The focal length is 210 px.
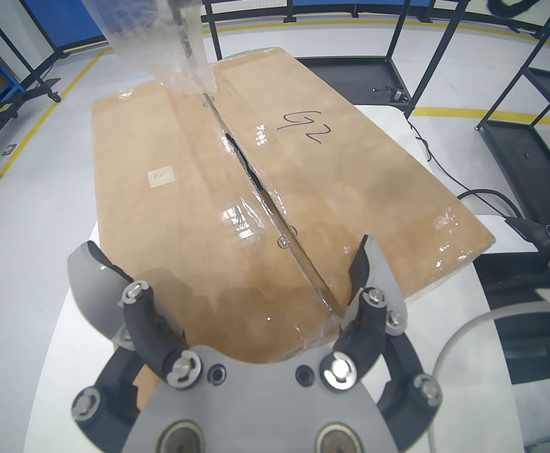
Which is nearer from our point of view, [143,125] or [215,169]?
[215,169]

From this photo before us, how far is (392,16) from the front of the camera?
2057 millimetres

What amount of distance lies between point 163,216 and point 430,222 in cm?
18.0

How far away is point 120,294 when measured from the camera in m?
0.076

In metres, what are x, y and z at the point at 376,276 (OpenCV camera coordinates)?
(0.050, 0.020, 0.089)

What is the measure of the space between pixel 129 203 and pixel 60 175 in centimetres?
174.3

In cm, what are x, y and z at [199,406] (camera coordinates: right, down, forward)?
(-1.7, 4.6, 5.1)

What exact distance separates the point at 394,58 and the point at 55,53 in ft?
13.070

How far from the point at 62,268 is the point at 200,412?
4.504 ft

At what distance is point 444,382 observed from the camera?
0.705 ft

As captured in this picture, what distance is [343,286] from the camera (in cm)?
11.2

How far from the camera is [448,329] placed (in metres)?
0.239

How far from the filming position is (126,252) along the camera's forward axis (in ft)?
0.438

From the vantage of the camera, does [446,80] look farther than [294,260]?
Yes

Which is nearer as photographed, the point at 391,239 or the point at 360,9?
the point at 391,239

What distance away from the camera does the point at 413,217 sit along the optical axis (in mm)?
130

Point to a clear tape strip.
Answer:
[163, 47]

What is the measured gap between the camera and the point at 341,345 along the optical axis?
0.066 metres
